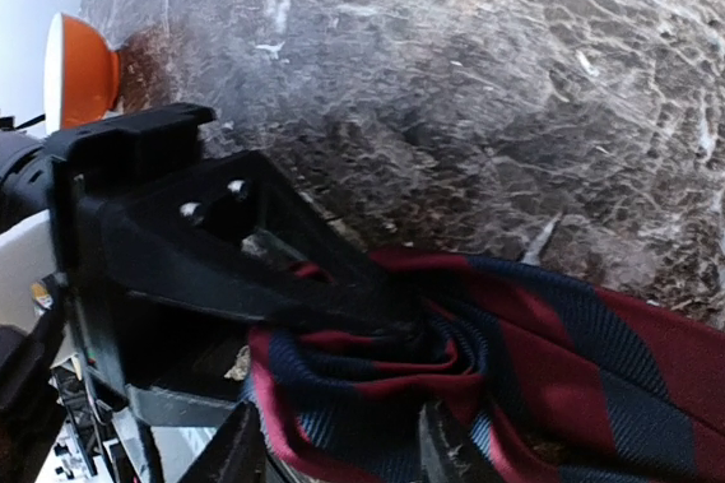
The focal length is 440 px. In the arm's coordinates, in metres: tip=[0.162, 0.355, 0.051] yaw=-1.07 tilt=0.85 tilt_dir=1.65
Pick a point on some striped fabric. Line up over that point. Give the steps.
Striped fabric: at (526, 349)
Where the gripper would land: (440, 362)
Error right in the image ≈ 0.030 m
Error up in the image ≈ 0.017 m
Image right, in the arm's axes = (cos(yaw), sin(yaw)) = (cos(-1.07), sin(-1.07)) = (0.480, -0.877)
Image up, in the arm's axes = (-sin(yaw), cos(yaw)) = (0.877, 0.480)
Move = error right × image right + error up × image up = 0.030 × (0.480, -0.877) + 0.017 × (0.877, 0.480) = (0.029, -0.018) m
Goal = tip + move = (0.162, 0.355) + (0.029, -0.018) = (0.191, 0.337) m
Distance to move = √(0.029² + (-0.018)²) = 0.034 m
Lined up to begin with (within 0.02 m)? 0.034 ≥ 0.02, so no
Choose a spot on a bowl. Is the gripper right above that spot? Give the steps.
Bowl: at (83, 69)
Where the gripper would land: (440, 362)
Error right in the image ≈ -0.291 m
Error up in the image ≈ 0.127 m
Image right, in the arm's axes = (cos(yaw), sin(yaw)) = (cos(-1.07), sin(-1.07)) = (0.480, -0.877)
Image up, in the arm's axes = (-sin(yaw), cos(yaw)) = (0.877, 0.480)
Move = error right × image right + error up × image up = -0.291 × (0.480, -0.877) + 0.127 × (0.877, 0.480) = (-0.028, 0.316) m
Goal = tip + move = (0.162, 0.355) + (-0.028, 0.316) = (0.134, 0.671) m
Distance to move = √((-0.028)² + 0.316²) = 0.317 m
Lined up (within 0.02 m)? 0.317 ≥ 0.02, so no
